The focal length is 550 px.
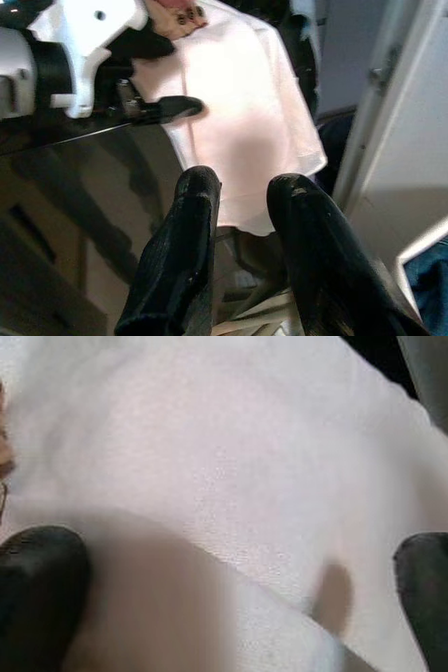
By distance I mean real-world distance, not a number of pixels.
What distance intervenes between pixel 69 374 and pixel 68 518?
0.039 metres

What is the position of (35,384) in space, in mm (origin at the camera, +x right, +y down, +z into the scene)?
(-44, -28, 127)

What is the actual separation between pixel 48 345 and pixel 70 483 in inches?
1.65

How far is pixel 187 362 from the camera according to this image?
13.3 centimetres

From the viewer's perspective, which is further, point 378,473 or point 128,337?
point 378,473

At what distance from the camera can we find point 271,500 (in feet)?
0.422

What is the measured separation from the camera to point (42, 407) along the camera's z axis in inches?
4.85

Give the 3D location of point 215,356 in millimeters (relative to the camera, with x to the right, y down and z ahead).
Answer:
(-2, -38, 140)

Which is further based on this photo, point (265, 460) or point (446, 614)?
point (265, 460)

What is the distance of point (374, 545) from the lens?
0.151 metres

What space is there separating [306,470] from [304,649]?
0.054 m

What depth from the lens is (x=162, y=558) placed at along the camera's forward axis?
4.12 inches

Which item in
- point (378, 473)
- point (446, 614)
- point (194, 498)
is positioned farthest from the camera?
point (378, 473)

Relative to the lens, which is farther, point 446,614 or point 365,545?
point 365,545

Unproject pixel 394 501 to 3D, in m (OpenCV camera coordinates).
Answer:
(0.053, -0.001, 0.172)

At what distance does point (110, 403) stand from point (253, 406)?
0.123 feet

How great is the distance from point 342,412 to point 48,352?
0.293 ft

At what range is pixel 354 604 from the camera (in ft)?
0.442

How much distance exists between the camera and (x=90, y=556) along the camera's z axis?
0.346 feet

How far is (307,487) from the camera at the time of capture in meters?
0.140

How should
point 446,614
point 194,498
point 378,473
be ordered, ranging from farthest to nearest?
1. point 378,473
2. point 194,498
3. point 446,614

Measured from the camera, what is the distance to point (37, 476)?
0.113 meters

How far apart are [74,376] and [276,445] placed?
5.2cm
